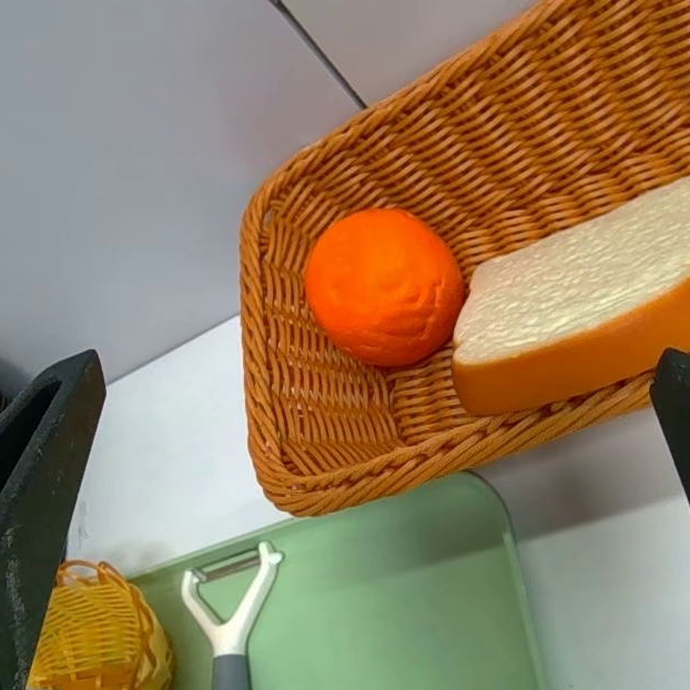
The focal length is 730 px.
Q: Asked which side of the crust the orange near column 383, row 281 is on, which answer would be a lie, right or left?
A: right
Q: Would denying that the orange near column 383, row 281 is to the right of the crust be a mistake?
A: no
